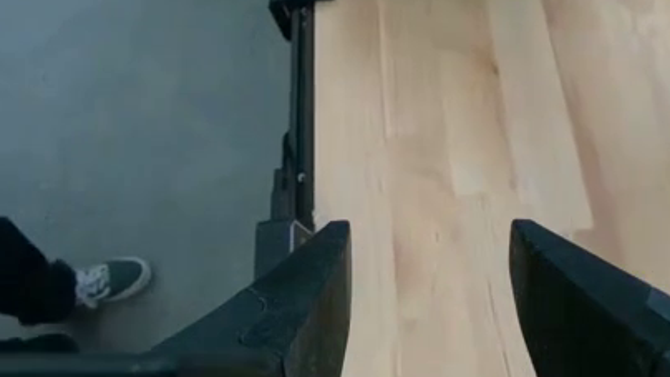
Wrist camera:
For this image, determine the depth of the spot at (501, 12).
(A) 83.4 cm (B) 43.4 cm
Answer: B
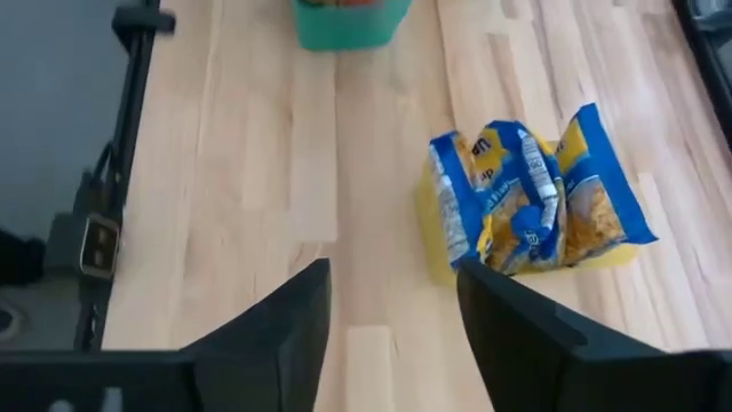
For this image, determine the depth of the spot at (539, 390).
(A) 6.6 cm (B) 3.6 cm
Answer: A
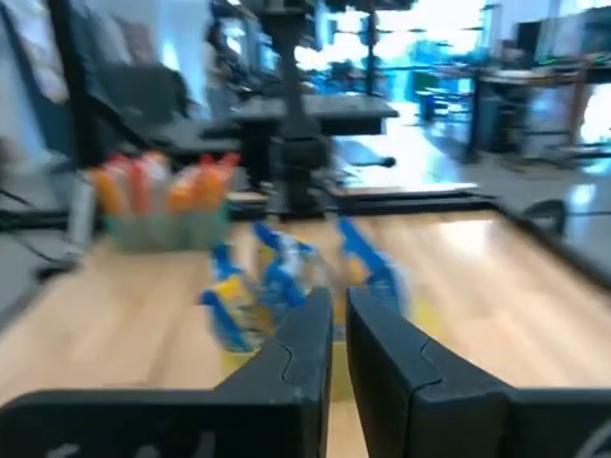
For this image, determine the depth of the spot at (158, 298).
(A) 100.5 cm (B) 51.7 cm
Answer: B
